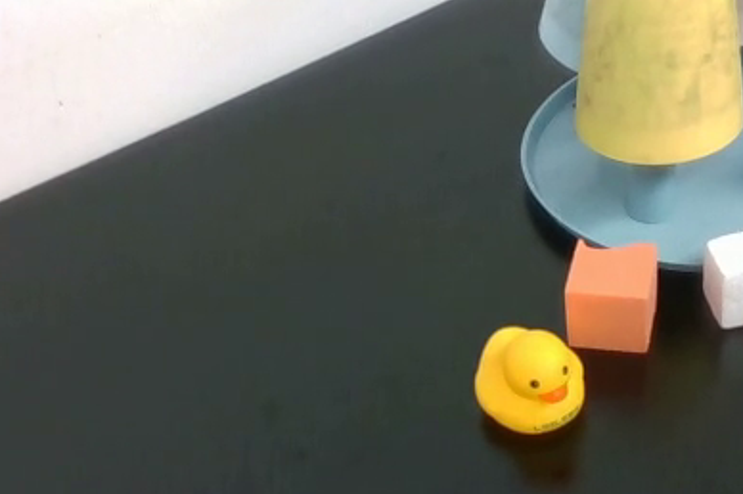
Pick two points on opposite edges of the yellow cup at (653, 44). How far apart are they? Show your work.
Real size ≈ 6.8 cm
Opposite edges: (583, 44), (738, 44)
Apparent size = 738 − 583 = 155 px
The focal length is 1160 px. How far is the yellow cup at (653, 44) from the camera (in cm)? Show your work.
Distance = focal length × real size / apparent size = 1160 × 6.8 / 155 = 50.9 cm
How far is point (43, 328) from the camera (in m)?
0.59
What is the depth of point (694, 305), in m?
0.56
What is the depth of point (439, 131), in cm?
68.5
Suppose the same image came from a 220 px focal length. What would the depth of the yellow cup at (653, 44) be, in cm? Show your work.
Distance = focal length × real size / apparent size = 220 × 6.8 / 155 = 9.7 cm
